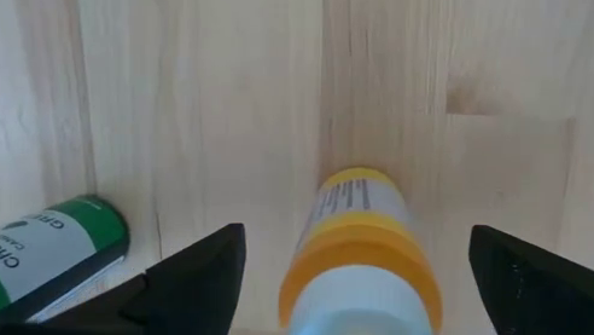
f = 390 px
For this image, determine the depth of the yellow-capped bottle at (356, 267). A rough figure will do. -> 71 mm.
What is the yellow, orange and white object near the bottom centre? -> A bottle or similar container
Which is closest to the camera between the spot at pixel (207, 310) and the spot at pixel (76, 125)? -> The spot at pixel (207, 310).
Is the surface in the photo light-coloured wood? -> Yes, the surface is light-coloured wood.
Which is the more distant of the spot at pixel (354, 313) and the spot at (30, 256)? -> The spot at (30, 256).
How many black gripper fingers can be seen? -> There are two black gripper fingers.
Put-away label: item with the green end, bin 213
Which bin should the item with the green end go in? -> Bin 213
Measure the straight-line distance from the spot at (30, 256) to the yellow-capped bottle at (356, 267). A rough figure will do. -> 110 mm.
